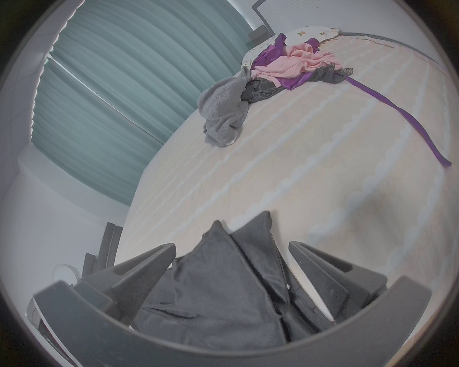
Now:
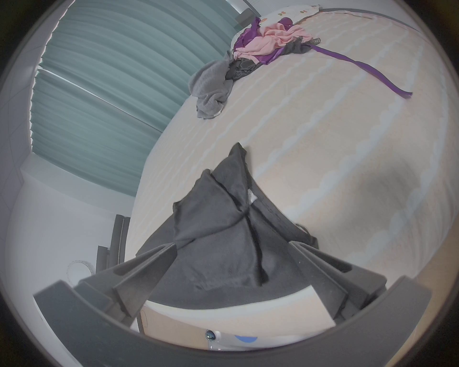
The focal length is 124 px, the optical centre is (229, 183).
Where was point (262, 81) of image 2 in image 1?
[288, 111]
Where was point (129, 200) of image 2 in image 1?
[122, 209]
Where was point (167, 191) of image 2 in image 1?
[164, 226]
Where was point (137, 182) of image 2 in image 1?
[132, 191]
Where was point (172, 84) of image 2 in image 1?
[177, 95]
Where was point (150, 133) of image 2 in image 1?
[151, 144]
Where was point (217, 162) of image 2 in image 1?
[232, 216]
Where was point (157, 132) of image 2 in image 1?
[158, 144]
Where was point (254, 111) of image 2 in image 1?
[284, 154]
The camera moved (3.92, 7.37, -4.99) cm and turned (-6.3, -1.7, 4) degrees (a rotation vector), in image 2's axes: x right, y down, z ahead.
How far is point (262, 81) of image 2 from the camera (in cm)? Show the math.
In image 1: (288, 111)
Lens distortion: too large to triangulate
Estimated depth ~ 26.1 cm
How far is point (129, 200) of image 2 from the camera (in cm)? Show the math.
In image 1: (122, 209)
Lens distortion: too large to triangulate
Estimated depth ~ 215.6 cm
